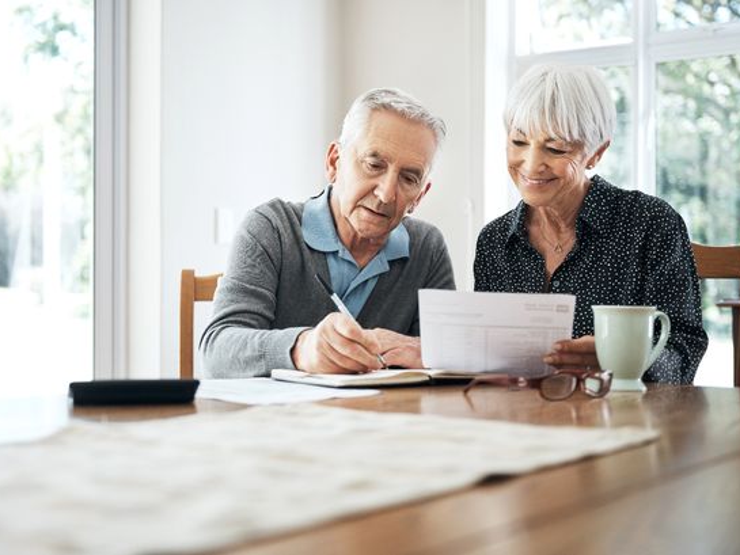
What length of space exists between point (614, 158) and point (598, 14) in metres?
0.53

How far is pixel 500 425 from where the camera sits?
930 millimetres

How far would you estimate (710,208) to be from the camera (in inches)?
144

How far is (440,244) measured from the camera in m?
2.01

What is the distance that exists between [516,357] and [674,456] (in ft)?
2.12

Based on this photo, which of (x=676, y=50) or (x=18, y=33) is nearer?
(x=18, y=33)

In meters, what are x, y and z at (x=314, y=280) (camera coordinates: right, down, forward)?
(-0.10, 0.00, 1.84)

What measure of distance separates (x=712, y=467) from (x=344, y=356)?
718 mm

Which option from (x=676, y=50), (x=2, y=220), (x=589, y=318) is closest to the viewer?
(x=589, y=318)

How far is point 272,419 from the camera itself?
3.05 ft

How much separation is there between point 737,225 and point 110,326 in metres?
2.09

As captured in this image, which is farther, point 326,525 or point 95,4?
point 95,4

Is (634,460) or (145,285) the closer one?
(634,460)

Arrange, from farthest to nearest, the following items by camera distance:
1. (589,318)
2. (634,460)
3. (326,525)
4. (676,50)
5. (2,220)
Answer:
(676,50) > (2,220) > (589,318) > (634,460) > (326,525)

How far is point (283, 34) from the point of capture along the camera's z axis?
382cm

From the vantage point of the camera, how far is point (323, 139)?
4018mm

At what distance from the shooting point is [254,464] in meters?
0.68

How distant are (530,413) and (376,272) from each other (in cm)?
85

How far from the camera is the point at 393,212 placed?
1855 mm

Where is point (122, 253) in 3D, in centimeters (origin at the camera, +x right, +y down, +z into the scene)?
(-77, -8, 334)

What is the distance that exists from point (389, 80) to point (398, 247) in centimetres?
219

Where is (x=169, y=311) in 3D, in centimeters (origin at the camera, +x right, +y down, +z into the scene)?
(-62, 10, 330)

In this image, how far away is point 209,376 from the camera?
1.70m
